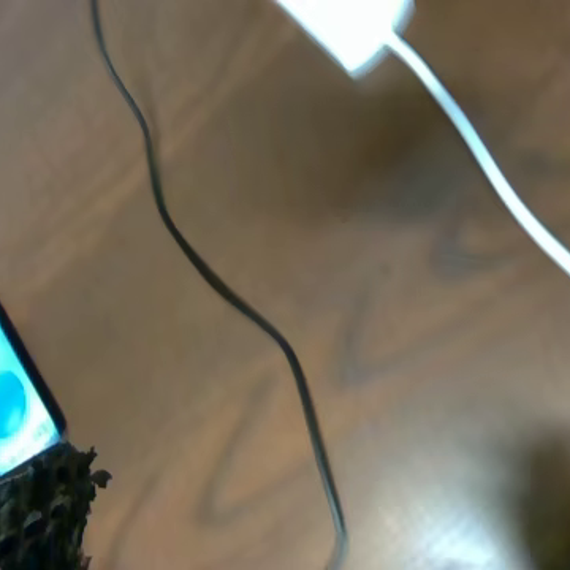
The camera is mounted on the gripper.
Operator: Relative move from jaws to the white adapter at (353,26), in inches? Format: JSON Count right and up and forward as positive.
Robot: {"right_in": 0.7, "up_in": 3.3, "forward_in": 11.6}
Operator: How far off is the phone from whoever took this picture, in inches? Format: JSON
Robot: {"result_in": 16.0}
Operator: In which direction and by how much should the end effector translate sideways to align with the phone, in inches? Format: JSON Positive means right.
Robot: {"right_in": -9.9}
